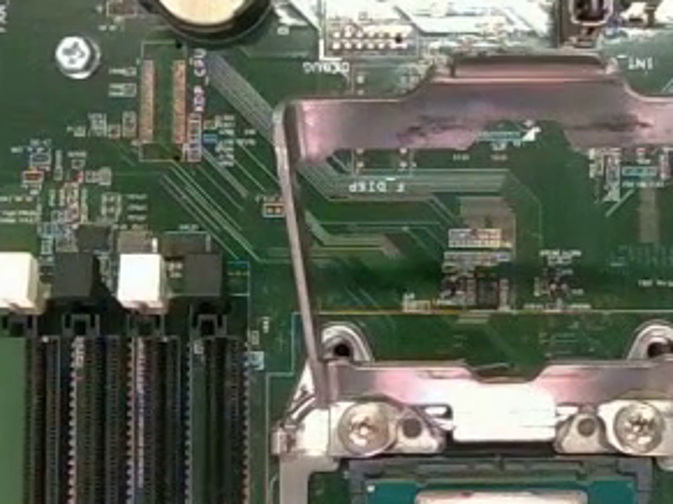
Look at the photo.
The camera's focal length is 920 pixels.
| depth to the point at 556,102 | 157 millimetres |
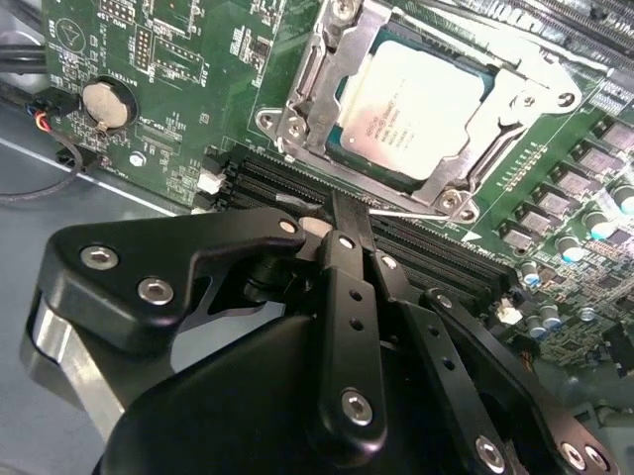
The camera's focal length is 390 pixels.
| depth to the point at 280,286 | 110 millimetres |
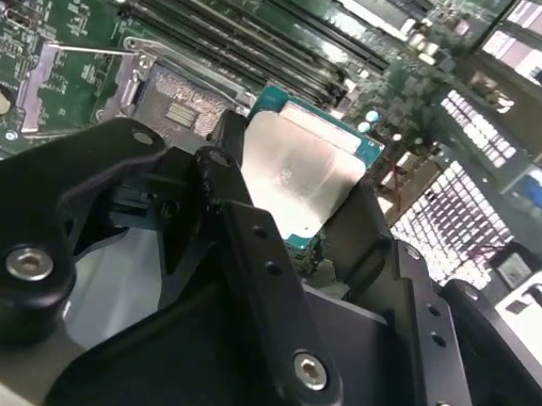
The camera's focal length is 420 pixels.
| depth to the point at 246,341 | 68 millimetres |
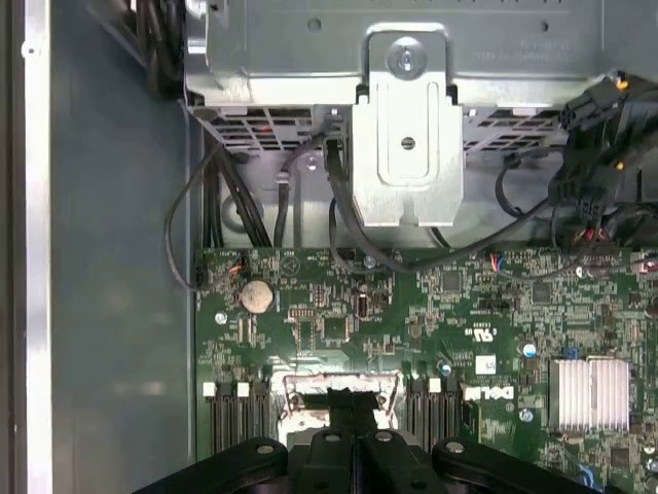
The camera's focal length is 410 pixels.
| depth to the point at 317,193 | 273 millimetres |
